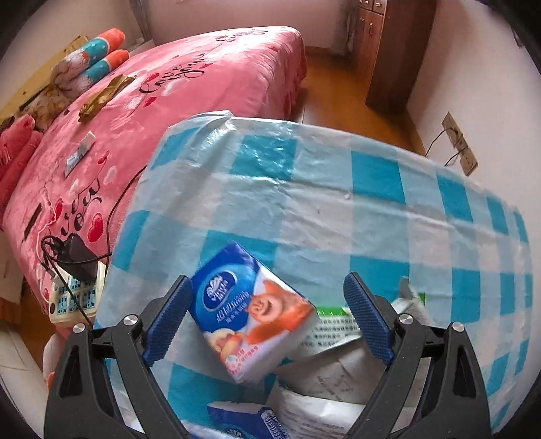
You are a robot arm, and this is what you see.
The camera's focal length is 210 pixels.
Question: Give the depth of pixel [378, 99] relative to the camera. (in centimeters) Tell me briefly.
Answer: From the lens, pixel [378, 99] is about 109.4 centimeters away.

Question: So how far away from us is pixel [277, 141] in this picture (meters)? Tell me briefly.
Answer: The distance between the lens and pixel [277, 141] is 0.200 meters.

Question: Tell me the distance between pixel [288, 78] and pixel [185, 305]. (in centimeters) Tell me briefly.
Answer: In the real scene, pixel [288, 78] and pixel [185, 305] are separated by 100.6 centimeters, point to point.

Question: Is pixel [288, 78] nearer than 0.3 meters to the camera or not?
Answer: no

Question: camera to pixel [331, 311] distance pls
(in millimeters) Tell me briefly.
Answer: Pixel [331, 311] is at a depth of 131 millimeters.

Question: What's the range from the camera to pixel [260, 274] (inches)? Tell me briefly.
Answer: Along the camera's viewing axis, pixel [260, 274] is 3.9 inches out.

